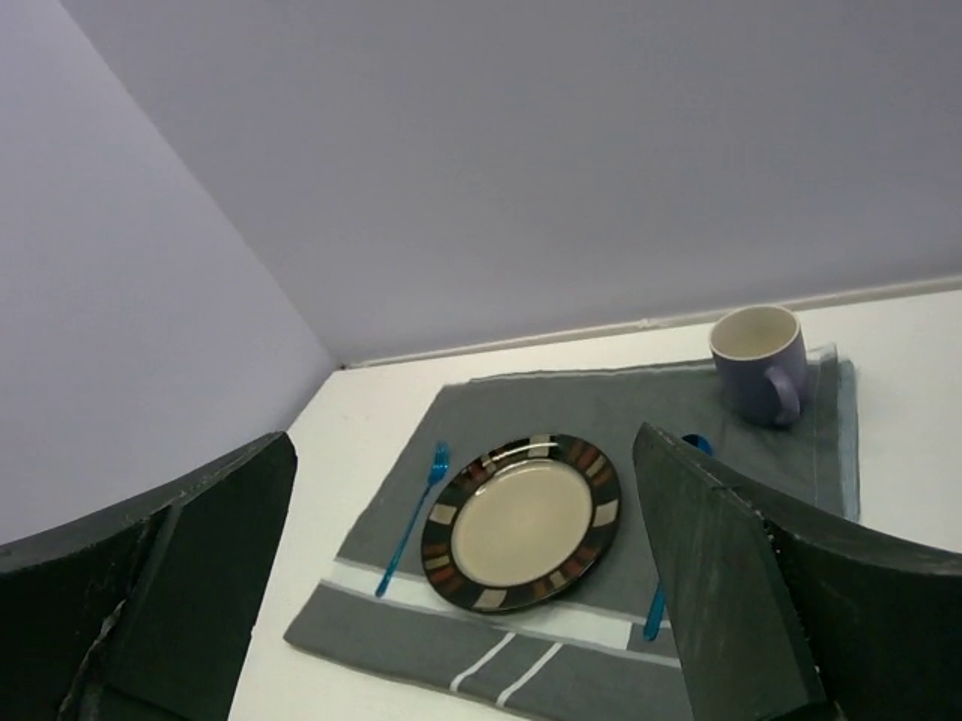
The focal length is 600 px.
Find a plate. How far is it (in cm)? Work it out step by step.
Pixel: (522, 521)
Edge pixels: (425, 571), (616, 476)
Size in pixels = sqrt((616 - 425)^2 + (571 - 476)^2) = 213 px
Actual size ≈ 21.9 cm
Distance from the camera = focal length * actual size / size in pixels = 600 * 21.9 / 213 = 61.7 cm
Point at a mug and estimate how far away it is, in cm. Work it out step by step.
Pixel: (756, 341)
Edge pixels: (750, 308), (773, 423)
Size in pixels = sqrt((773 - 750)^2 + (423 - 308)^2) = 117 px
Actual size ≈ 11.4 cm
Distance from the camera = focal length * actual size / size in pixels = 600 * 11.4 / 117 = 58.5 cm
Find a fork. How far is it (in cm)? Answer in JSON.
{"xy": [442, 461], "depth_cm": 76.6}
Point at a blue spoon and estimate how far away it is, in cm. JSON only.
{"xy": [653, 624], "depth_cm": 48.2}
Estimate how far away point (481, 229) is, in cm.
83.8
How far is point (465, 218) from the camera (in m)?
0.84
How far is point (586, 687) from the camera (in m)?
0.47
